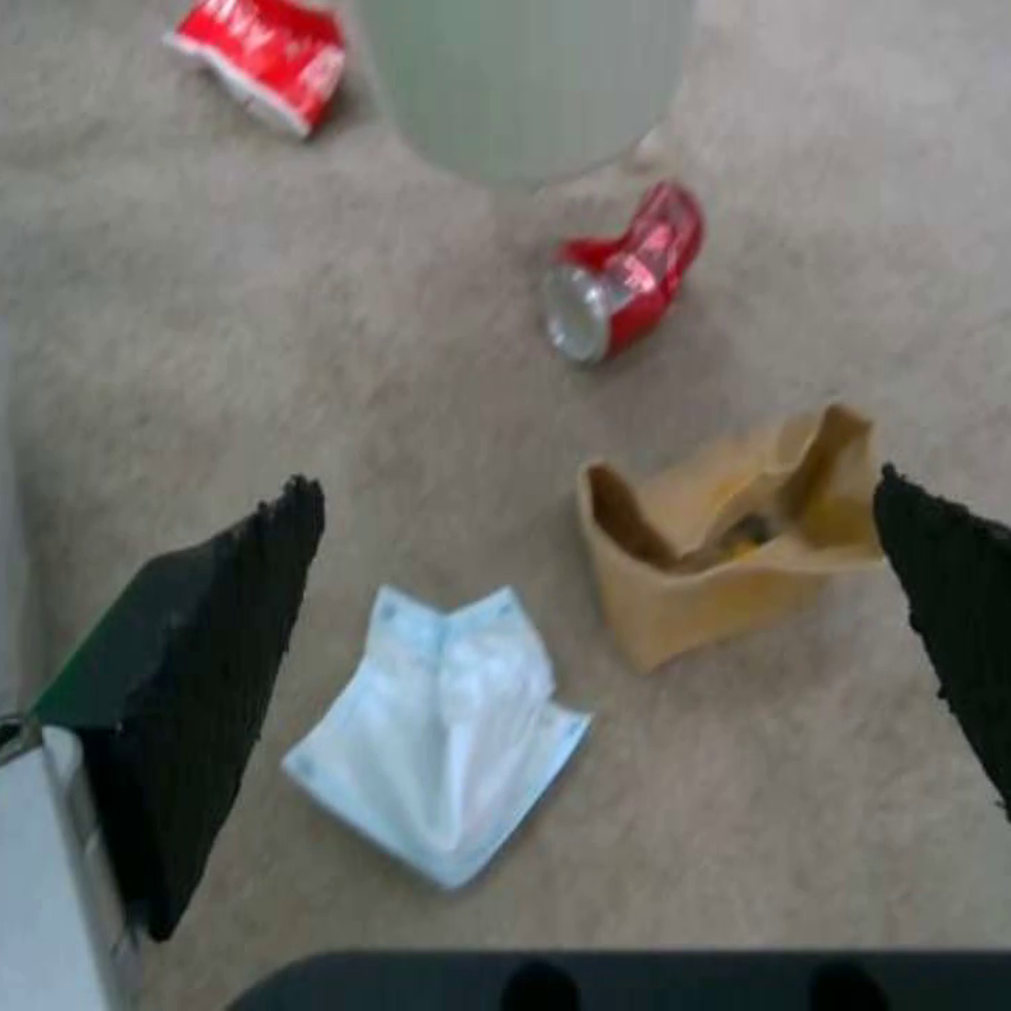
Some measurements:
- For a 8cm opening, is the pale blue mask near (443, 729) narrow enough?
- No
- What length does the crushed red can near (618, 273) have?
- 13.4cm
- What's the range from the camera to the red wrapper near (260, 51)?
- 56.5cm
